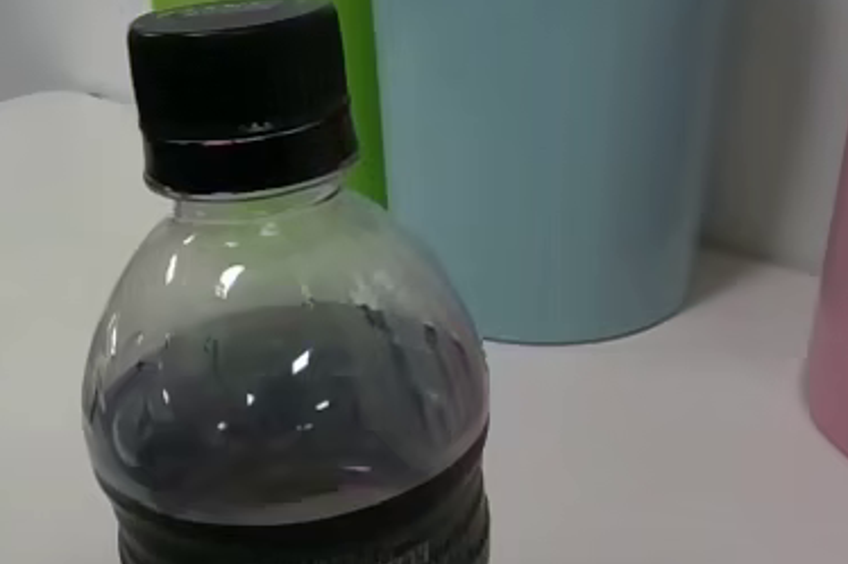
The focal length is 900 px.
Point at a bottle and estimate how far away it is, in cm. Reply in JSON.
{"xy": [286, 436], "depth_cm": 12.5}
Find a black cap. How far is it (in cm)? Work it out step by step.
Position in the image: (259, 94)
Endpoints: (139, 110), (345, 82)
Size in pixels = √((345 - 139)² + (110 - 82)²) = 208 px
Actual size ≈ 2.9 cm
Distance = focal length × actual size / size in pixels = 900 × 2.9 / 208 = 12.5 cm
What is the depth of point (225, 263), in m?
0.126
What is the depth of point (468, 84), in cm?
36.2
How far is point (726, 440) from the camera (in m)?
0.334
